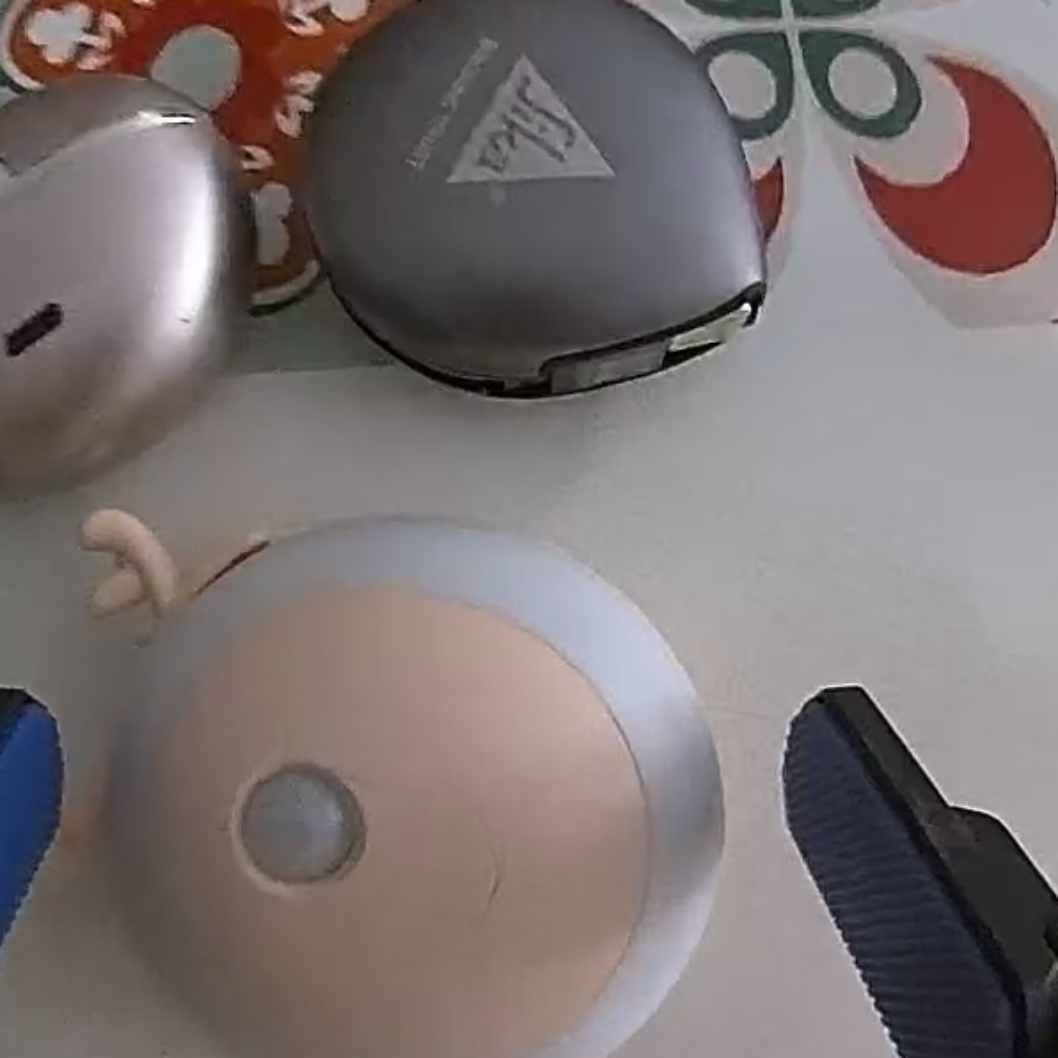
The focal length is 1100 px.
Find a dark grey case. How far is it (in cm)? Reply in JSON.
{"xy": [529, 203], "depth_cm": 12.3}
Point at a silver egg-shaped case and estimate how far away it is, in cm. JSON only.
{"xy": [50, 292], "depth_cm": 12.7}
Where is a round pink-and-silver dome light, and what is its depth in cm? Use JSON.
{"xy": [405, 753], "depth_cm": 10.5}
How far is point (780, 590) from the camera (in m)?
0.14
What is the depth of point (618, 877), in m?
0.10
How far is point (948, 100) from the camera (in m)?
0.15
